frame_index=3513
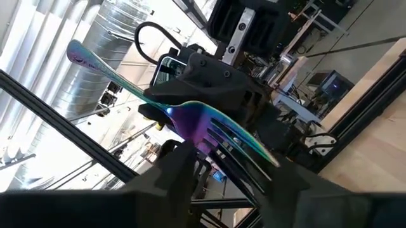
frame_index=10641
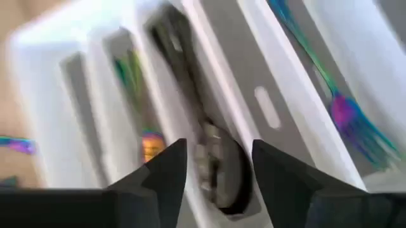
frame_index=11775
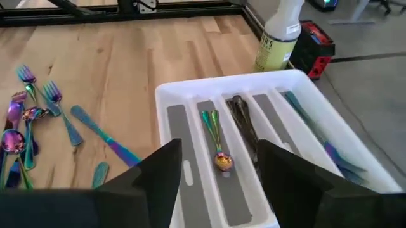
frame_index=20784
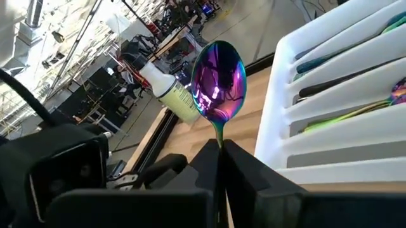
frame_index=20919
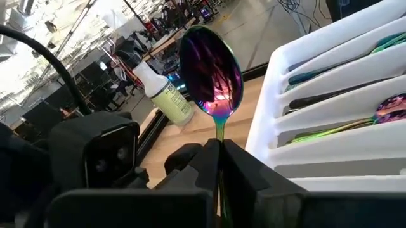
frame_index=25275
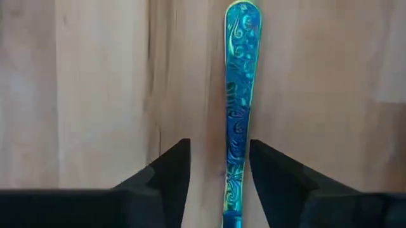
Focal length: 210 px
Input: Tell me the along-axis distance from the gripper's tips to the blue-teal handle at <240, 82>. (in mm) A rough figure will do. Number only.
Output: 11
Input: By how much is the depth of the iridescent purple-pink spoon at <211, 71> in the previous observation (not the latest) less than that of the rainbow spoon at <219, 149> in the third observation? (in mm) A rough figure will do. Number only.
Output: 242
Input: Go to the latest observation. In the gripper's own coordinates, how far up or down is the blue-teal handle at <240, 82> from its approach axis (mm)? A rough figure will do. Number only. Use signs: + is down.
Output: -33
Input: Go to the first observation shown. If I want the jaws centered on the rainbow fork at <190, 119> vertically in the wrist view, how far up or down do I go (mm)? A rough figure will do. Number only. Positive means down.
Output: -9
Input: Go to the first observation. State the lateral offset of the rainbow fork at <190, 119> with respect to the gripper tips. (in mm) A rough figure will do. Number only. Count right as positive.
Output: -17
